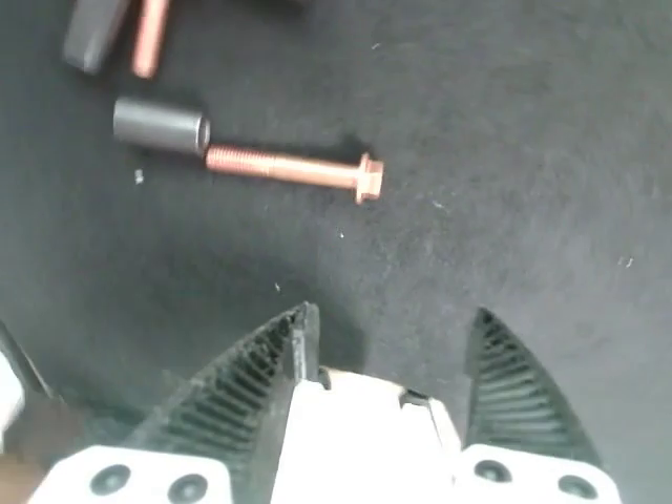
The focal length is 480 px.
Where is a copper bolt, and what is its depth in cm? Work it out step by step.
Location: (227, 160)
Edges: (213, 170), (381, 179)
Span in the image = √((381 − 213)² + (179 − 170)²) = 168 px
Physical span ≈ 7.6 cm
Depth = focal length × physical span / span in the image = 480 × 7.6 / 168 = 21.7 cm
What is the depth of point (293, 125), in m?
0.207
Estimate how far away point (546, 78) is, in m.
0.196
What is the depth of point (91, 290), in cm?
23.8
